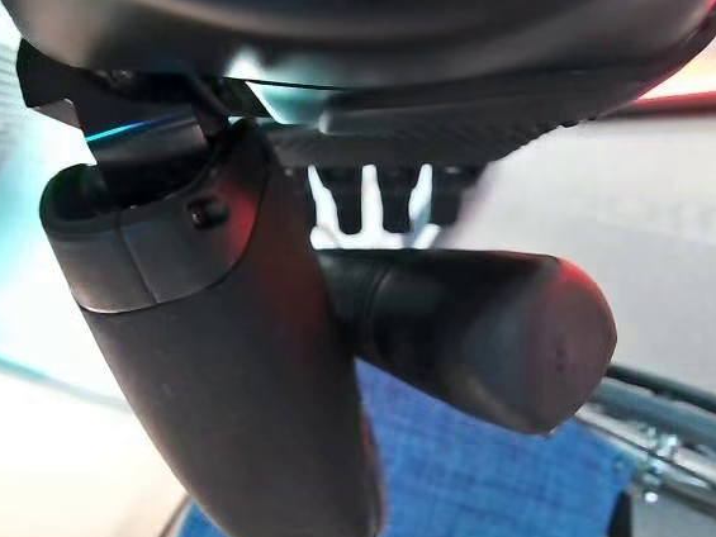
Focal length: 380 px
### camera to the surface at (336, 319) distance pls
Approximately 0.073 meters.

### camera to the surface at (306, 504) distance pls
Approximately 0.073 meters.

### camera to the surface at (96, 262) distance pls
Approximately 0.050 meters.

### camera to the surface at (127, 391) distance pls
Approximately 0.061 meters.

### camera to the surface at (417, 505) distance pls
Approximately 0.259 meters.

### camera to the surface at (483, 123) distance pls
Approximately 0.065 meters.

